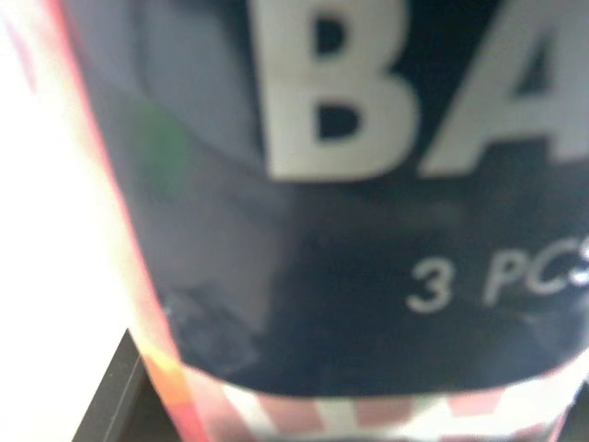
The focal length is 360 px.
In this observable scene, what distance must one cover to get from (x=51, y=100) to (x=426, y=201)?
6.2 centimetres

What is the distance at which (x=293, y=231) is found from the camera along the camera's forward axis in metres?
0.057

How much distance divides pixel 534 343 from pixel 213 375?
6.5 centimetres

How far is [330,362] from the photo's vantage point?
0.225 feet

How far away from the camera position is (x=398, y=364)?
0.068 meters

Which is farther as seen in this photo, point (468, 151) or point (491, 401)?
point (491, 401)

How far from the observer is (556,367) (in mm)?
72

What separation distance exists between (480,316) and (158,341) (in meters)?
0.068

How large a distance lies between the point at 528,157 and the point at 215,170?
0.149 feet

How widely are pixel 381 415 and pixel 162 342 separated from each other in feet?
0.169

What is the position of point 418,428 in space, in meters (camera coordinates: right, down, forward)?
(0.027, 0.046, 0.080)

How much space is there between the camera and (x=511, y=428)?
0.084m

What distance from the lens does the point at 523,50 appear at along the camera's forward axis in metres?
0.045

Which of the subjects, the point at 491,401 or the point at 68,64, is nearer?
the point at 68,64

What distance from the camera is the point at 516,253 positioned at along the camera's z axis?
0.185 ft

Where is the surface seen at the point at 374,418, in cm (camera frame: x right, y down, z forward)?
(1.7, 4.4, 8.0)

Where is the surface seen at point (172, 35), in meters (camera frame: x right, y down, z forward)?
(-0.016, -0.025, 0.048)

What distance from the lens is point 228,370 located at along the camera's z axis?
7.6 centimetres

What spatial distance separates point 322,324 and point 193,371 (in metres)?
0.037

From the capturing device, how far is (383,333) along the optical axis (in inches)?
2.52

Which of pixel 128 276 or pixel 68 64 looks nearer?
pixel 68 64
